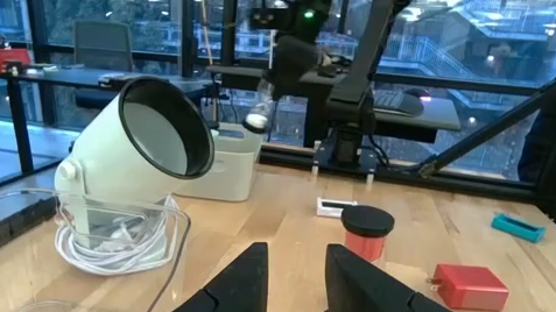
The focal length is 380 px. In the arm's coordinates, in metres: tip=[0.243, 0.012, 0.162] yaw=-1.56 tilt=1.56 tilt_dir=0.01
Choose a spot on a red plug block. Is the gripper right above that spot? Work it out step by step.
Red plug block: pixel (472, 289)
Where the gripper would land: below the picture
Error right in the picture ~ 0.215 m
Error up in the picture ~ 0.221 m
Picture right, in the arm's axes = (cos(yaw), sin(yaw)) = (cos(-1.56), sin(-1.56)) = (0.011, -1.000)
Picture up, in the arm's axes = (-sin(yaw), cos(yaw)) = (1.000, 0.011)
Move = error right * picture right + error up * picture up = 0.215 * (0.011, -1.000) + 0.221 * (1.000, 0.011) = (0.223, -0.213) m
New position = tip + move = (0.243, 0.012) + (0.223, -0.213) = (0.466, -0.201) m
Length of the move = sqrt(0.223**2 + (-0.213)**2) = 0.308 m
Lined up (within 0.02 m)? 0.308 >= 0.02, so no
